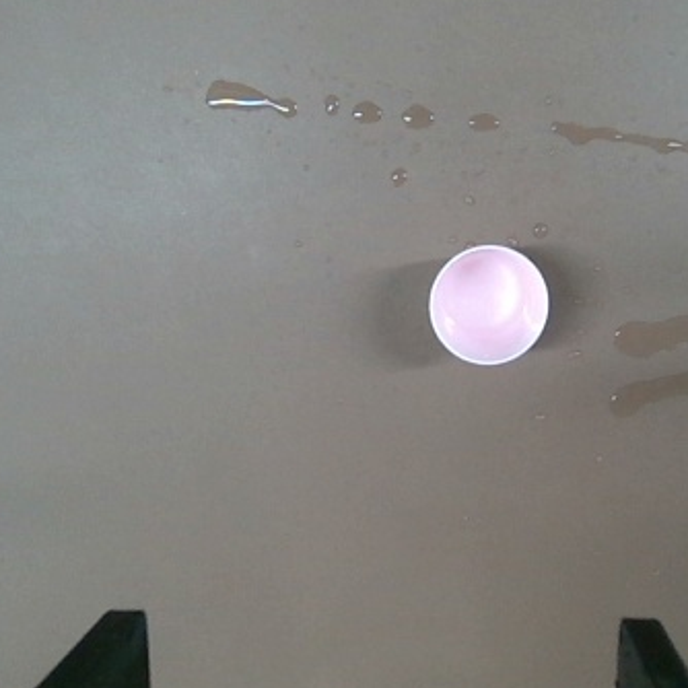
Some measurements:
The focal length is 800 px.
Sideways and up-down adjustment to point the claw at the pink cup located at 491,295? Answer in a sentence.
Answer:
The end effector points straight at the pink cup located at 491,295 after shifting 5.0 centimeters to the right and 7.3 centimeters up.
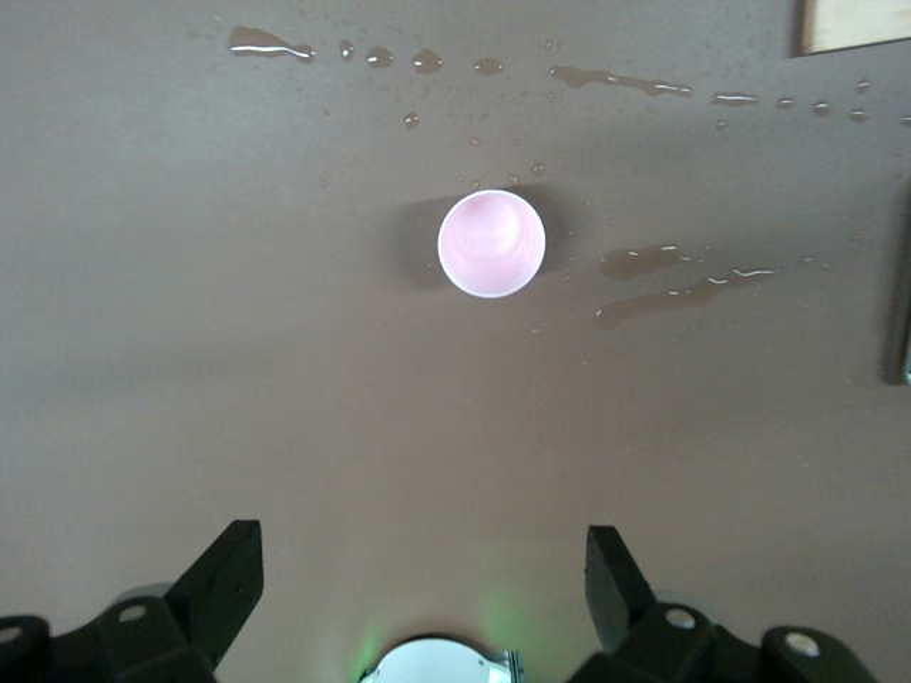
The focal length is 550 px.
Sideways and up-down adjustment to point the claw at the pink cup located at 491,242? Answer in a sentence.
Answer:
The end effector points straight at the pink cup located at 491,242 after shifting 3.6 centimeters to the right and 12.2 centimeters up.
